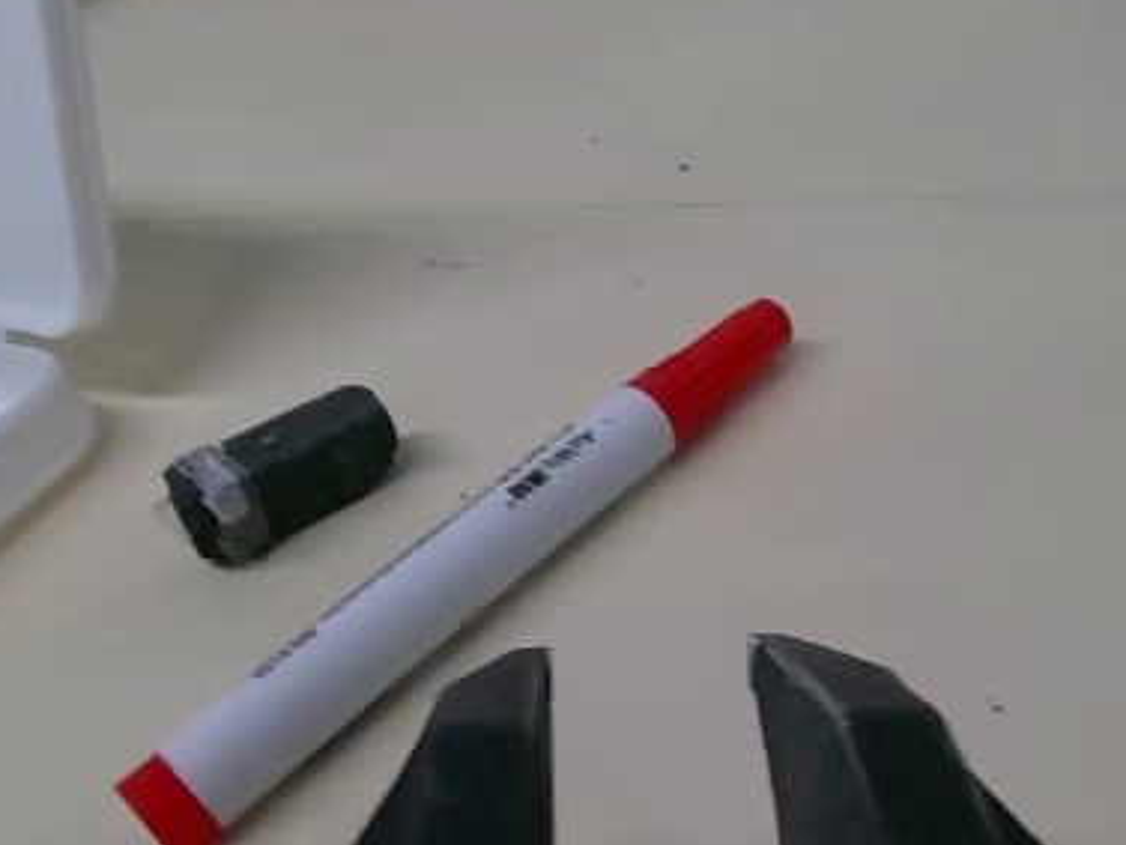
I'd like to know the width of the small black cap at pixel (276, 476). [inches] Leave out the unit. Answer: 0.8
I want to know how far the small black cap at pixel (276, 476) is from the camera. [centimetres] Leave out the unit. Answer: 19.8
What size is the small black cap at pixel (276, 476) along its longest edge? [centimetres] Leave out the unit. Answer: 4.1
